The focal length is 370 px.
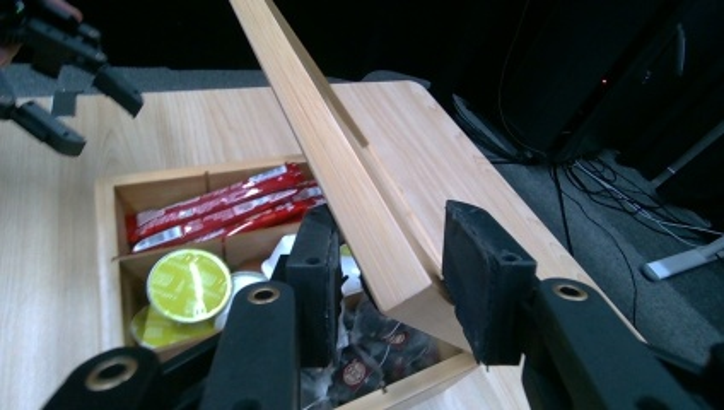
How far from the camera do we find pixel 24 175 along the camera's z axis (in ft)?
1.16

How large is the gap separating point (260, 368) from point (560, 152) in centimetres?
179.1

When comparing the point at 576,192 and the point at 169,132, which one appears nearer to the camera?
the point at 169,132

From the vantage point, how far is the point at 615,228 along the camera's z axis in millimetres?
1552

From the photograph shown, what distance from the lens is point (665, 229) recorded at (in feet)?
5.34

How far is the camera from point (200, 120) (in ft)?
1.50

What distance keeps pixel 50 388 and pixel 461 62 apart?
5.219 feet

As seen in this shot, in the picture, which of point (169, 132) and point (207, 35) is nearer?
point (169, 132)

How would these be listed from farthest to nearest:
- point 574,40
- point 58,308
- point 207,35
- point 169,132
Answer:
point 574,40
point 207,35
point 169,132
point 58,308

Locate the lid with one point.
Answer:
(359,187)

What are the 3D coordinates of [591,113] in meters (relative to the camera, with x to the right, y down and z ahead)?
(0.906, -0.359, 1.451)

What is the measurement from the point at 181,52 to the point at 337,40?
1.775ft

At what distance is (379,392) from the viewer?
23.0 cm

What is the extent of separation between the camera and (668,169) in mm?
1792

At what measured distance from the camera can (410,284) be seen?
81mm

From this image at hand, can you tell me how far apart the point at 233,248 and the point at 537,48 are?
5.088 feet

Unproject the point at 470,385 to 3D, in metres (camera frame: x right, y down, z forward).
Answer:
(0.095, 0.158, 0.323)

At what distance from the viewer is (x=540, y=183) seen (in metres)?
1.63
